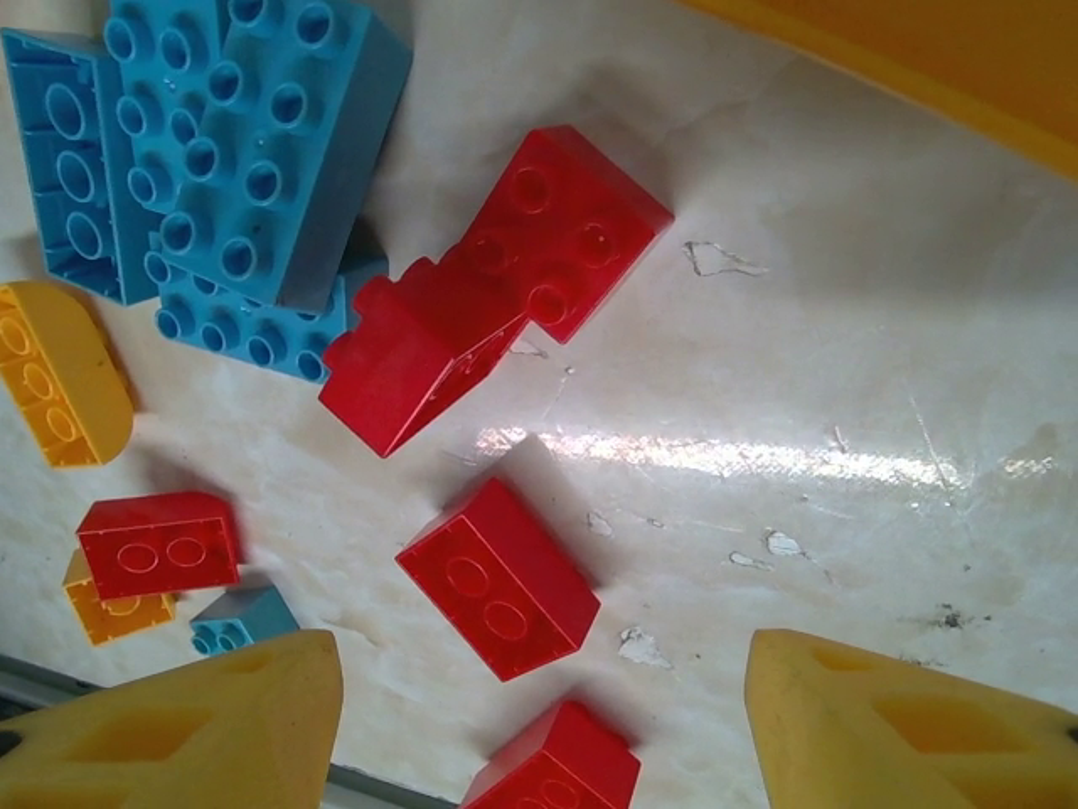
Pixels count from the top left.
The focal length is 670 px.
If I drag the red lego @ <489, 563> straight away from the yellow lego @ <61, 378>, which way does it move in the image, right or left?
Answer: right
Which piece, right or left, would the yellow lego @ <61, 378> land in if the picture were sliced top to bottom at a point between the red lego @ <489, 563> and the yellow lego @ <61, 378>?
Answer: left
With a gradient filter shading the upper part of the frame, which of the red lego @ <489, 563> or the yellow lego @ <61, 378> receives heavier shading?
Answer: the yellow lego
